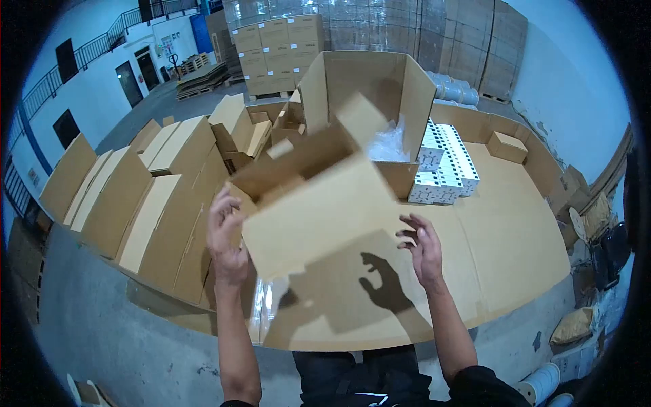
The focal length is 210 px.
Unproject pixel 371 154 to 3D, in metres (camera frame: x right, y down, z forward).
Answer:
(0.161, -0.146, 0.651)

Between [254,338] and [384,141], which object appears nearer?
[254,338]

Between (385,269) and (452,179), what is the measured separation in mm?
344

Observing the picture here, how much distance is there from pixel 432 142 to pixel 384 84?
0.877 feet

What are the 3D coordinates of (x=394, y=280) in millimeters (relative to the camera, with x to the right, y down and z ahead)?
(183, 204, 475)

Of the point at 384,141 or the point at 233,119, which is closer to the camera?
the point at 233,119

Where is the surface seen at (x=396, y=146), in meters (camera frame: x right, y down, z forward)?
(0.250, -0.181, 0.657)

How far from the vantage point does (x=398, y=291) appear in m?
0.458

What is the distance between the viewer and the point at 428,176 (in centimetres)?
56.7

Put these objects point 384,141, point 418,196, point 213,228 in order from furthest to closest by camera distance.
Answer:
point 384,141 > point 418,196 > point 213,228

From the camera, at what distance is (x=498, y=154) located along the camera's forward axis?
0.697 meters

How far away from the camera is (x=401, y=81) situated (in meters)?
0.600

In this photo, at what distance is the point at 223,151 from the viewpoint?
60.1 centimetres

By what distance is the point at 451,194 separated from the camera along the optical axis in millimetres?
567

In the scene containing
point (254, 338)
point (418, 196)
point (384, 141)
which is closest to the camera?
point (254, 338)

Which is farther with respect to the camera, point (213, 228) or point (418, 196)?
point (418, 196)

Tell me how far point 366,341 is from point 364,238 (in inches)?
10.71

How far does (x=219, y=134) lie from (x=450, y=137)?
2.689 ft

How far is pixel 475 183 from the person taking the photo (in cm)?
55.6

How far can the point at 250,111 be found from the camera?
0.737 m

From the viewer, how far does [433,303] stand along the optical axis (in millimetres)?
345

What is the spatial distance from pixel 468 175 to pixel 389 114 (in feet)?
1.173

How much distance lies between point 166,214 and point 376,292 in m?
0.485
